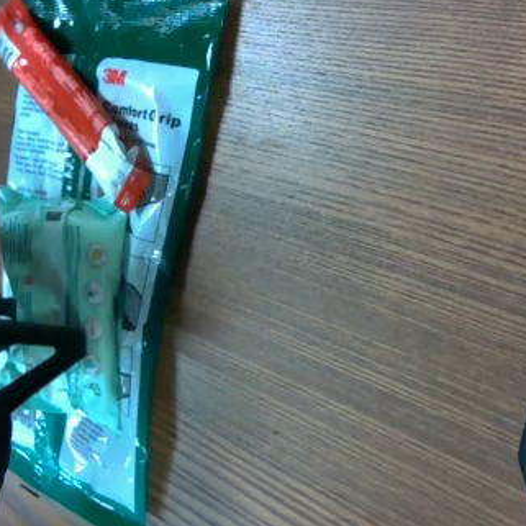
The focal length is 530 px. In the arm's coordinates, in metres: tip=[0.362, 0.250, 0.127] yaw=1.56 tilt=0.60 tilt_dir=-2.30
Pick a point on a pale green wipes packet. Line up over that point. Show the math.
Pale green wipes packet: at (61, 235)
Where the gripper would land: (421, 302)
Gap right in the image ≈ -0.170 m
Gap up in the image ≈ 0.023 m
Image right, in the arm's axes = (cos(yaw), sin(yaw)) = (cos(1.56), sin(1.56)) = (0.011, 1.000)
Image up, in the arm's axes = (-sin(yaw), cos(yaw)) = (-1.000, 0.011)
Move = gap right × image right + gap up × image up = -0.170 × (0.011, 1.000) + 0.023 × (-1.000, 0.011) = (-0.025, -0.170) m
Goal = tip + move = (0.362, 0.250) + (-0.025, -0.170) = (0.337, 0.080) m
Distance to move = √((-0.025)² + (-0.170)²) = 0.172 m
Lined up before the move (within 0.02 m)? 0.172 ≥ 0.02, so no
